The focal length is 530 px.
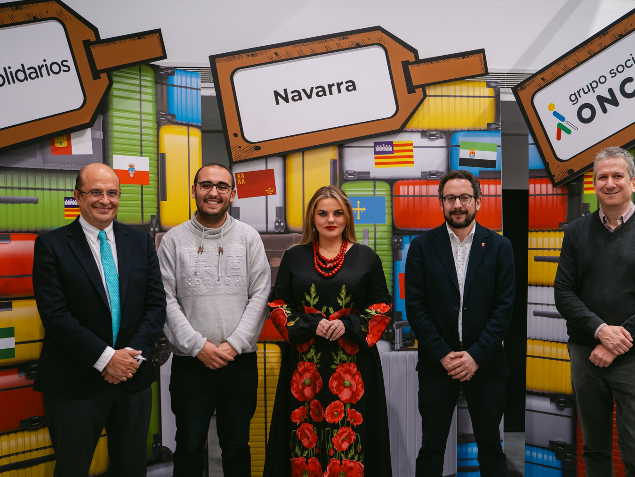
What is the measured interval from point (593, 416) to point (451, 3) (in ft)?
8.78

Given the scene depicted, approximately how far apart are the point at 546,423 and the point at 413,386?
2.64 ft

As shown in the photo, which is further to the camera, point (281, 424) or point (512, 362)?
point (512, 362)

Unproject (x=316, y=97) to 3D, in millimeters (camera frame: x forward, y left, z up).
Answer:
(3124, 3, 814)

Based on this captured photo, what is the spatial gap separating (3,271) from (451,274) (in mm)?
2071

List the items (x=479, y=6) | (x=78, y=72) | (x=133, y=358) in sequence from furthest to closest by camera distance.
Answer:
(x=479, y=6)
(x=78, y=72)
(x=133, y=358)

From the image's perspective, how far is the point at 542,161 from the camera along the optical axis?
119 inches

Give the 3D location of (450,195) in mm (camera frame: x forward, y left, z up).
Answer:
(2444, -618, 196)

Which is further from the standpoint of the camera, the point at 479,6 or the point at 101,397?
the point at 479,6

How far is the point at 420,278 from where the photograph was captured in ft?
8.12

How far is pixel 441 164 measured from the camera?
315 cm

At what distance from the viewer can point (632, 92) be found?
278cm

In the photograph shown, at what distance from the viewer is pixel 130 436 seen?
2.36 meters

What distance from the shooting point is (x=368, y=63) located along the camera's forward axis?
315 cm

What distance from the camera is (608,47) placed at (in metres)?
2.85

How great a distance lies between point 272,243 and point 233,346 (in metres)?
0.92

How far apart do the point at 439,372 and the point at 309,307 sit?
2.23 ft

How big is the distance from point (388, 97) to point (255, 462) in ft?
7.60

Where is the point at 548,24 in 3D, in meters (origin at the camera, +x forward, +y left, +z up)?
(3.53, -1.55, 1.42)

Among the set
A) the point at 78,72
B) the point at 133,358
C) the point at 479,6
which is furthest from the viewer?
the point at 479,6

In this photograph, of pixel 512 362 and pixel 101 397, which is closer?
pixel 101 397

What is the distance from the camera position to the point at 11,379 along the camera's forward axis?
2.56 m

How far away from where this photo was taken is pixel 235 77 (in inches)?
123
